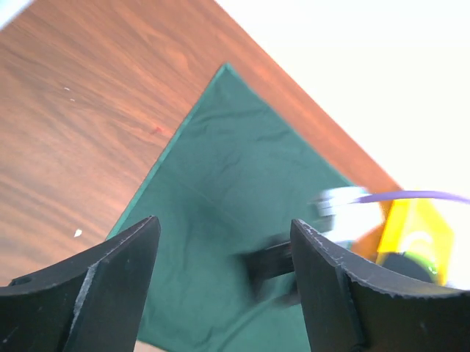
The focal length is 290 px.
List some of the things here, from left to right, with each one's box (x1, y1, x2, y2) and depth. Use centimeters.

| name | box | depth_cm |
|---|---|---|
| dark green cloth | [110, 65, 350, 352] | 53.3 |
| yellow box | [376, 199, 454, 285] | 72.5 |

